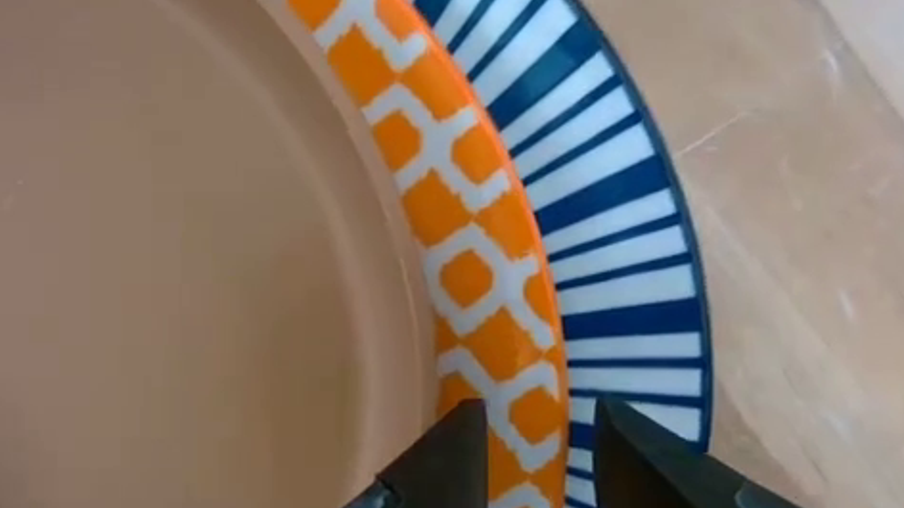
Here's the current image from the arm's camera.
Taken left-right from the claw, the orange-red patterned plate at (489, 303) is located 1.0cm to the left.
